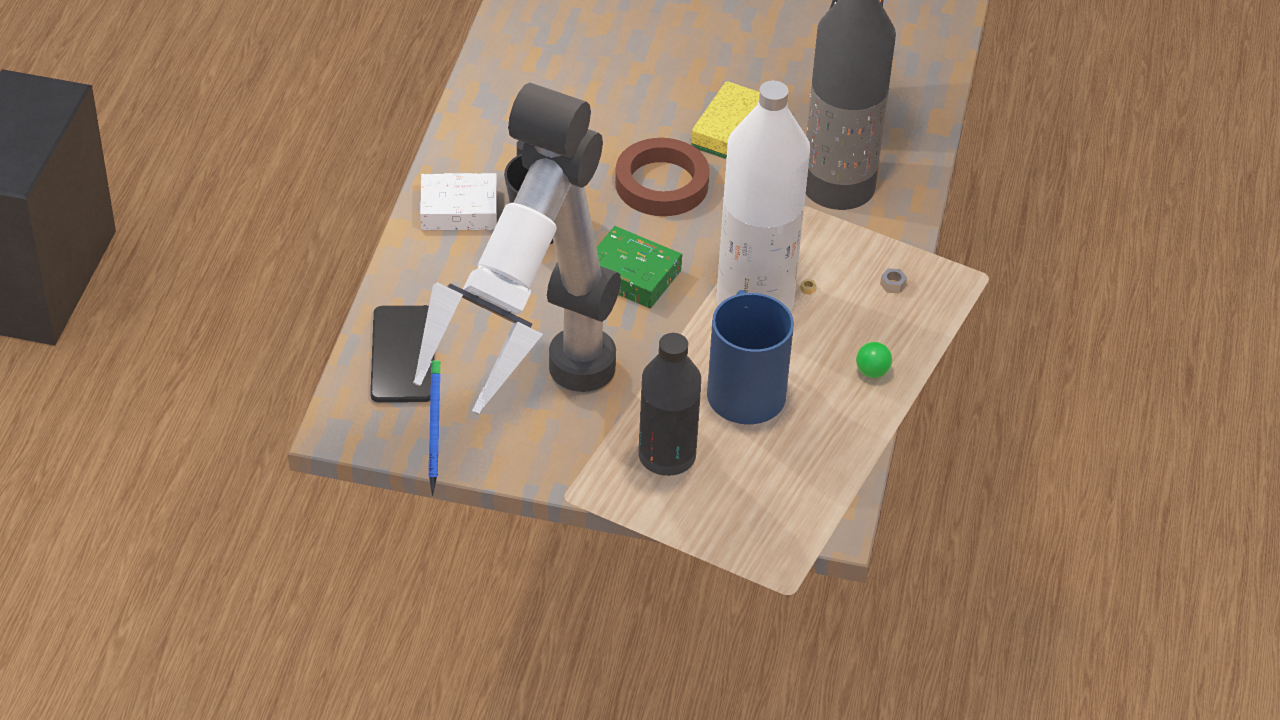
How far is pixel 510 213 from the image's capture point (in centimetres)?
247.0

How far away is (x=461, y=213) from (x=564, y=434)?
13.23 inches

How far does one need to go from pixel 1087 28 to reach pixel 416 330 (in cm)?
202.8

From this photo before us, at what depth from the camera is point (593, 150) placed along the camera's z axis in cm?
249.3

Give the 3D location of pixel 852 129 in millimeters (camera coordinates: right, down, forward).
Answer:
(241, -262, 2925)

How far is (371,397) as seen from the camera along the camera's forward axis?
2.79 metres

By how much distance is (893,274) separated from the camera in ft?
9.62

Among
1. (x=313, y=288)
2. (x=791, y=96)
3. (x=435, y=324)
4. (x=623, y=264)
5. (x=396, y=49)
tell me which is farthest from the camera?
(x=396, y=49)

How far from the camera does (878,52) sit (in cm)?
285.1

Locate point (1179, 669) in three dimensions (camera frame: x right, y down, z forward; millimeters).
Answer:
(746, 428, 3564)

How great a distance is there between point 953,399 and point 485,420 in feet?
4.24

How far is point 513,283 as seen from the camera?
2.46 meters

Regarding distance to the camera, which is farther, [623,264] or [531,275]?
[623,264]

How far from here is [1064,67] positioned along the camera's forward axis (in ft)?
14.55

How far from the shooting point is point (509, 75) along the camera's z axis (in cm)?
316.3

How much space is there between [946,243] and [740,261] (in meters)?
1.37

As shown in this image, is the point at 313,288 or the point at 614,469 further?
the point at 313,288
